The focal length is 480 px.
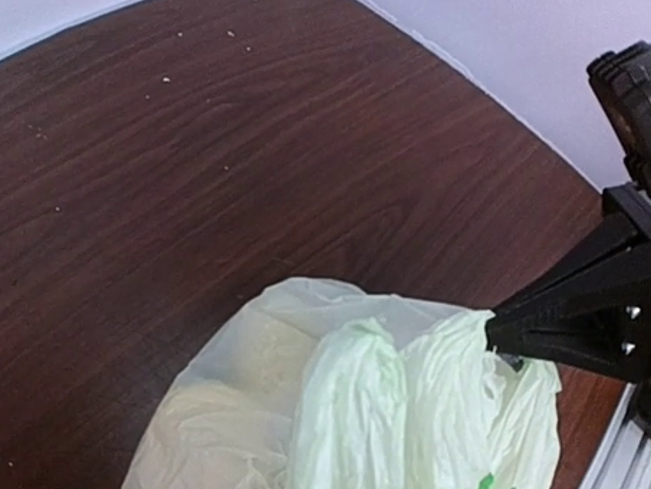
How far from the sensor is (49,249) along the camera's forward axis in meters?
0.336

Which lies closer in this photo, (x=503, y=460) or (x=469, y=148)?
(x=503, y=460)

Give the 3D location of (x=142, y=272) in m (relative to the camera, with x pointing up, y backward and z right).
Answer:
(-0.019, -0.345, -0.136)

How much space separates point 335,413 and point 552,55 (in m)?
0.581

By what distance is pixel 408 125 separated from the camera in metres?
0.506

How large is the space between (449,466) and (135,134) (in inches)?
15.37

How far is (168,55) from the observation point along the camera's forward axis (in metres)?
0.486

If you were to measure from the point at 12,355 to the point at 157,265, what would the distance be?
12.9 centimetres

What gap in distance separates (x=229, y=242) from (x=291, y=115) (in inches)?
6.41

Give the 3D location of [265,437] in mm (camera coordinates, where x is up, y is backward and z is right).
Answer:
(-85, -202, -28)

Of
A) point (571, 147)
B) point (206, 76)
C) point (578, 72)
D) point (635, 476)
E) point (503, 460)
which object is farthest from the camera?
point (571, 147)

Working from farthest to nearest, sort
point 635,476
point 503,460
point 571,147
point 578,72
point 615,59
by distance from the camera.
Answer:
point 571,147 > point 578,72 > point 635,476 > point 503,460 > point 615,59

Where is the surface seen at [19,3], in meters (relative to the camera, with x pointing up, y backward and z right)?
(0.275, -0.430, -0.346)

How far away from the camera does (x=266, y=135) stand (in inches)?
17.61

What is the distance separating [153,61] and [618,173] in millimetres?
585

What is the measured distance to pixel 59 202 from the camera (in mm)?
360

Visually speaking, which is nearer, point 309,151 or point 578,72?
point 309,151

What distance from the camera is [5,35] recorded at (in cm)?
44.0

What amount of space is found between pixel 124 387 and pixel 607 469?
391mm

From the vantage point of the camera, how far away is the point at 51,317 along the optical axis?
309mm

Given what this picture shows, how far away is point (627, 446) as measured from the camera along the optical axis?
1.149ft

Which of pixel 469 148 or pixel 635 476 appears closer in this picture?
pixel 635 476

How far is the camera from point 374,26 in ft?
1.999
